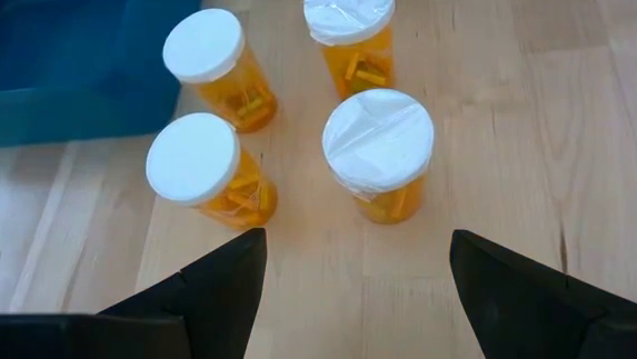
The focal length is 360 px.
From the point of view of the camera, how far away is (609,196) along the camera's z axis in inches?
7.02

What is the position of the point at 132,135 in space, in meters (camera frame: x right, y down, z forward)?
(-0.137, -0.033, 0.268)

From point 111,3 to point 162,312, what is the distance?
0.38 metres

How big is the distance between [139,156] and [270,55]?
0.12m

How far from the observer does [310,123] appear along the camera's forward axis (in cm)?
24.0

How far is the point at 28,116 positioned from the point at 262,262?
0.23m

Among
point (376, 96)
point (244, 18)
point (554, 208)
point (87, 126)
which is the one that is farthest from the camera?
point (244, 18)

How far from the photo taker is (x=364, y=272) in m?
0.19

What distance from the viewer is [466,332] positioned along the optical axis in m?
0.17

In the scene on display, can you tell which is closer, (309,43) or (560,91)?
(560,91)

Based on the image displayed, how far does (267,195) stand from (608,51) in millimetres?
219

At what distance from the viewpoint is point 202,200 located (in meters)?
0.16

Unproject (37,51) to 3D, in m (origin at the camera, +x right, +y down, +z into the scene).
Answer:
(-0.264, -0.120, 0.343)

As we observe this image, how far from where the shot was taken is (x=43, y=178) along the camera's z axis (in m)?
0.28

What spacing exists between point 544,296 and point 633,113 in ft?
0.63

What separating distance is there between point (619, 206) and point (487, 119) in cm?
7.9

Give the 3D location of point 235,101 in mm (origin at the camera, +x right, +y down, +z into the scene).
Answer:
(-50, -46, 217)

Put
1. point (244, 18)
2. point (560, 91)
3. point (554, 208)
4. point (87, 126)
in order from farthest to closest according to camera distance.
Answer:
1. point (244, 18)
2. point (87, 126)
3. point (560, 91)
4. point (554, 208)

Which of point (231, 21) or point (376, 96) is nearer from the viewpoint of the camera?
point (376, 96)

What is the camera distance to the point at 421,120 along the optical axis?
0.471 ft

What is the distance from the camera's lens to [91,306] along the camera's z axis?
22.4cm

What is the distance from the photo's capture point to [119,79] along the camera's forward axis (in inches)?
8.48

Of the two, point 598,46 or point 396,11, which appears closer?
point 598,46
